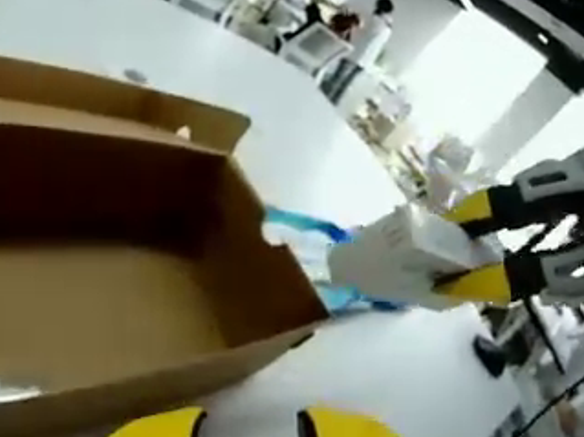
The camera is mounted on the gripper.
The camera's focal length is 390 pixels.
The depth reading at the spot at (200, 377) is 0.19 m.
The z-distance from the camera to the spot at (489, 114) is 4.56 m.
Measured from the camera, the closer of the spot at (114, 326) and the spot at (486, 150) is the spot at (114, 326).
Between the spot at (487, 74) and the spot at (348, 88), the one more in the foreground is the spot at (348, 88).
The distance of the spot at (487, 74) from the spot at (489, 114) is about 0.61 m.
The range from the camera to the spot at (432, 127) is 4.85 m.
